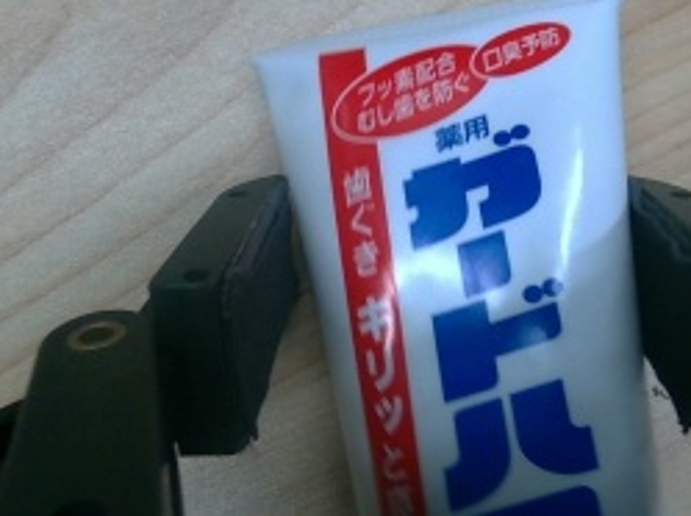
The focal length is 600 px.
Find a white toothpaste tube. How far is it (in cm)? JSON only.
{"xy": [484, 284], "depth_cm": 8.1}
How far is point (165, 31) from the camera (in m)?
0.11
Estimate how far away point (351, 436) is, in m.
0.09
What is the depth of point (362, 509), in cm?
8.7
